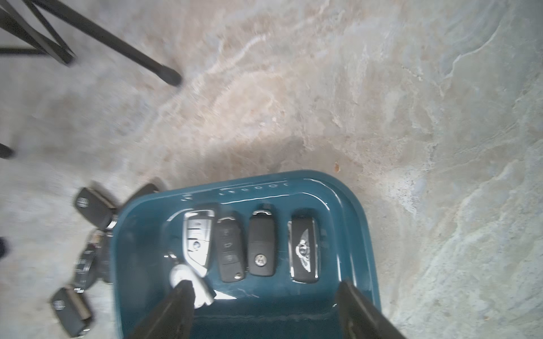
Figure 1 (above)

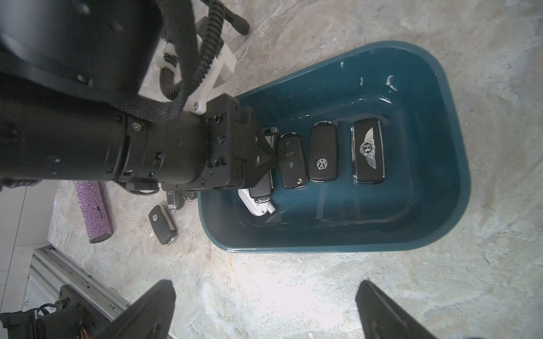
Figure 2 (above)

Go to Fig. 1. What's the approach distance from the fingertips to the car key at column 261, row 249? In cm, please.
10 centimeters
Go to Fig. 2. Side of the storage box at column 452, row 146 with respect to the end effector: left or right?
right
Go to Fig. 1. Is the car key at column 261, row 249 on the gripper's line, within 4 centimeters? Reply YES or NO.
NO
